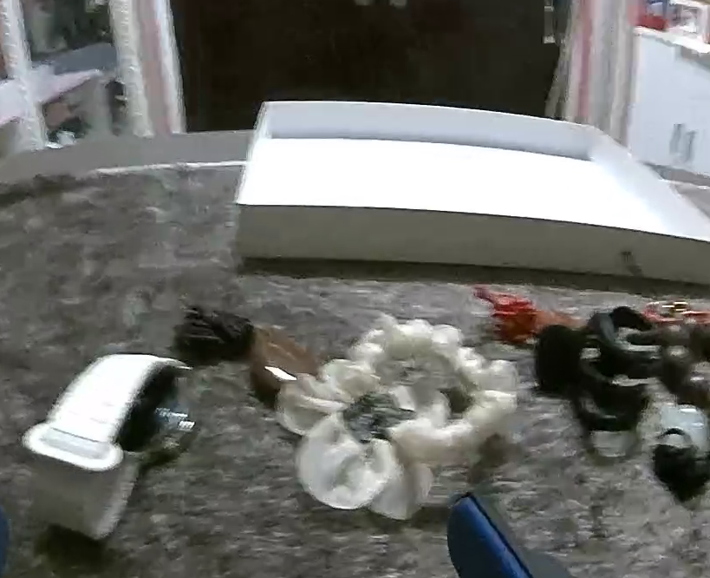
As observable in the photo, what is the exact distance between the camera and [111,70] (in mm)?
2060

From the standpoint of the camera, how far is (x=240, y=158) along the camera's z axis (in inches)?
18.16

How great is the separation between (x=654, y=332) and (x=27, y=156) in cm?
60.8

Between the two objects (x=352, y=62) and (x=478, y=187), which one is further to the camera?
(x=352, y=62)

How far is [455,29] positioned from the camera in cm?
175.3

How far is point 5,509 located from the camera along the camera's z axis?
145 millimetres

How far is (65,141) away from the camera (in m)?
1.906

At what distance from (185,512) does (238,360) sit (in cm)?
8.0

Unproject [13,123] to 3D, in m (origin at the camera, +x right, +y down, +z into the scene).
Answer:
(-1.039, -0.565, 1.392)

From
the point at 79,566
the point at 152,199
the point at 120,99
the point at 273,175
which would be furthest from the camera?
the point at 120,99

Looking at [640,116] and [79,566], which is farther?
[640,116]

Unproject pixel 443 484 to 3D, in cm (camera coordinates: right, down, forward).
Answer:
(3.3, 6.7, 17.8)

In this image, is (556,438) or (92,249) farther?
(92,249)

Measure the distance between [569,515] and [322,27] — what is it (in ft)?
6.072

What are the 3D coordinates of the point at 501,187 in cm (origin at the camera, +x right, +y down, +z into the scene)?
(12.1, -8.2, 41.9)

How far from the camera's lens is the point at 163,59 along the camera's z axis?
1.608 m

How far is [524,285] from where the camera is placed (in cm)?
29.8

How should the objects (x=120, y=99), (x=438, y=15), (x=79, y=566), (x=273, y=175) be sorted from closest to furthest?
(x=79, y=566)
(x=273, y=175)
(x=438, y=15)
(x=120, y=99)

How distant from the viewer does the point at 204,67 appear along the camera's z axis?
1.762m

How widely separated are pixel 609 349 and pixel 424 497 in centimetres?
9.1

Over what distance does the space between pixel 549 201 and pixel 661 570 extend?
1.010 ft

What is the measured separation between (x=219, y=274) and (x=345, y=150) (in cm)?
22.4

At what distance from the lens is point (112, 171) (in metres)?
0.420
